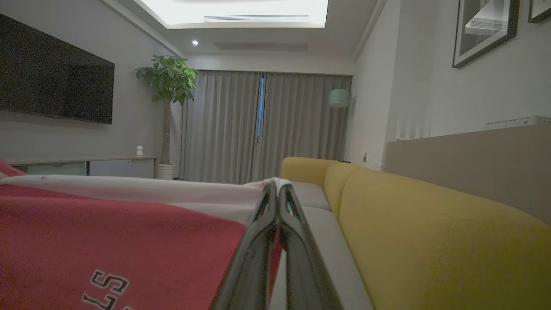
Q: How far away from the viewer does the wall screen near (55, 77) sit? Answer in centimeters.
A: 182.6
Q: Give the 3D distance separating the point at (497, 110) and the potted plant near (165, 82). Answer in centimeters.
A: 343.5
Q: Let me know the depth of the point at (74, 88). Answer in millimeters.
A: 2002
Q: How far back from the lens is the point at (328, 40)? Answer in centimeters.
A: 293.5
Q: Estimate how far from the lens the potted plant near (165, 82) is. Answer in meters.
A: 2.967
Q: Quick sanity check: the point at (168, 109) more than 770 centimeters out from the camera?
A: no
